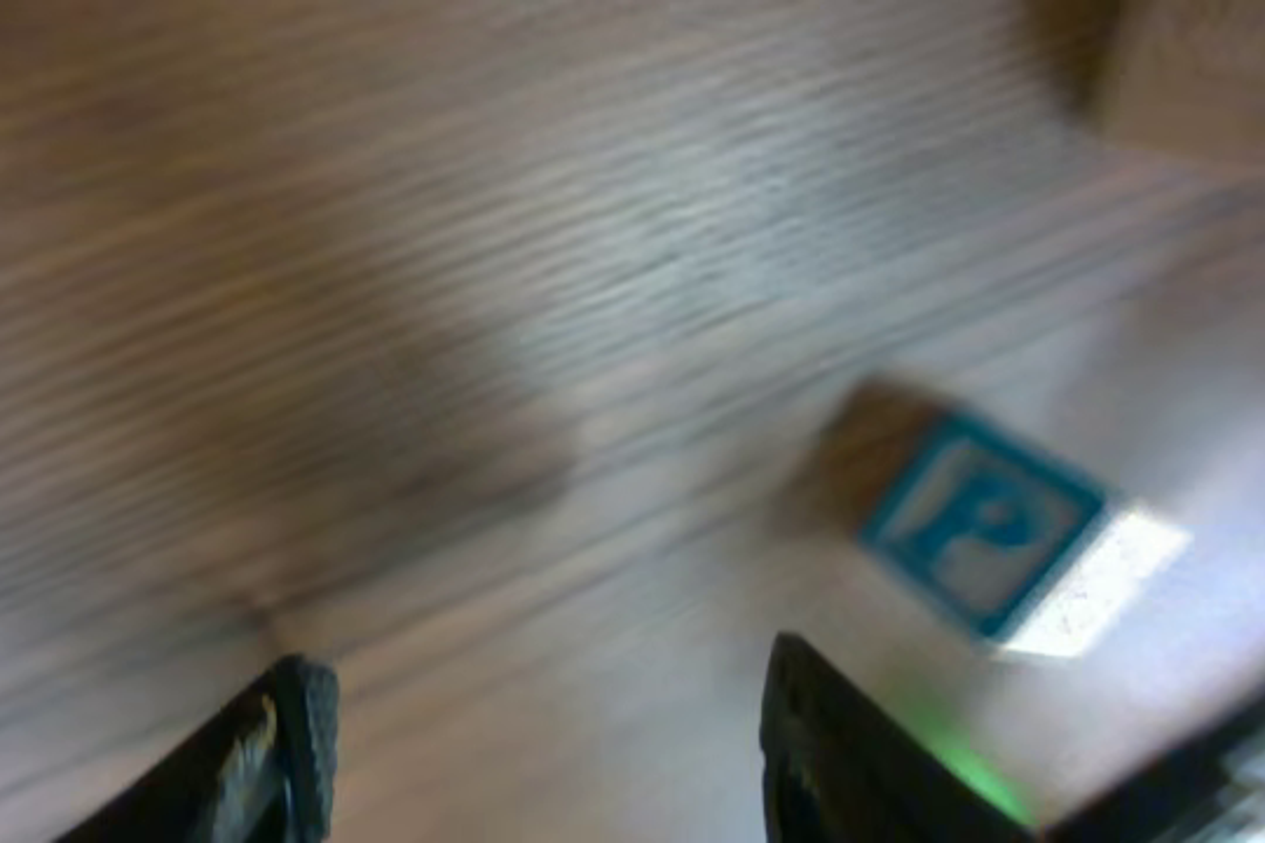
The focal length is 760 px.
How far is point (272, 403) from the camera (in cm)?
8.0
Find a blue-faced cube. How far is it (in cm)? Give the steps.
Location: (1006, 535)
Endpoints: (969, 631), (1065, 467)
Apparent span = sqrt((1065 - 969)**2 + (631 - 467)**2) = 190 px
Real span ~ 3.1 cm
Depth = focal length * real span / apparent span = 760 * 3.1 / 190 = 12.4 cm
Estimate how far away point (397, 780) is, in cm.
12.0
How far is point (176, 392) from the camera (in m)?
0.07
